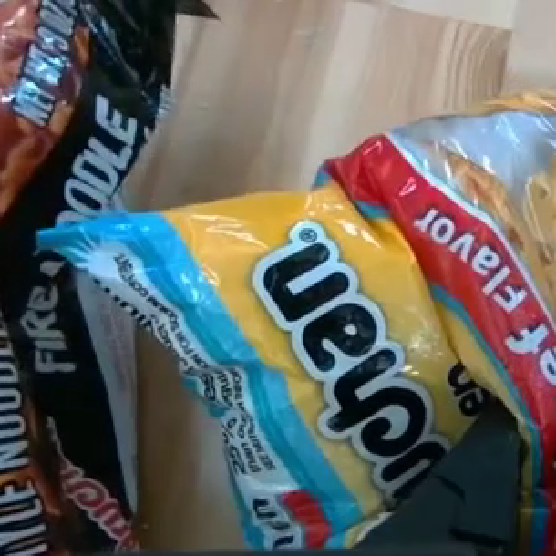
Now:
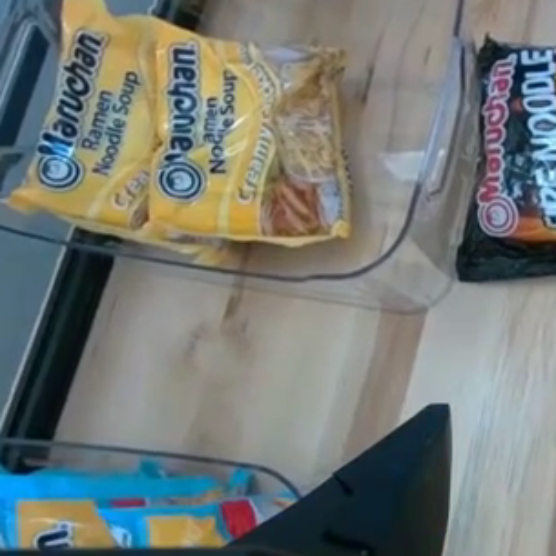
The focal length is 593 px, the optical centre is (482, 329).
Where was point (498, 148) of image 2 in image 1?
out of view
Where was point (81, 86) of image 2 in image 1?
out of view
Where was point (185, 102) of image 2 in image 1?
out of view
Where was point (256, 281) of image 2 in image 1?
out of view
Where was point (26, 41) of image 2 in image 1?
out of view
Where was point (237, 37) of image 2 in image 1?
out of view
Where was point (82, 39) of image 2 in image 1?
out of view
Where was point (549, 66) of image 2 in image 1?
out of view
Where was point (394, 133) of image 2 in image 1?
out of view
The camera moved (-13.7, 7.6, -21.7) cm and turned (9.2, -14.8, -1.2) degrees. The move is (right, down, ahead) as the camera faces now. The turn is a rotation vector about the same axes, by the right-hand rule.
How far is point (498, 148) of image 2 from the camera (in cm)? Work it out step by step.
Match in image 1: out of view, so can't triangulate
Depth by eye ≈ 31.8 cm
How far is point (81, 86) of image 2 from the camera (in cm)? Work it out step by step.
Match in image 1: out of view, so can't triangulate
Depth by eye ≈ 33.9 cm
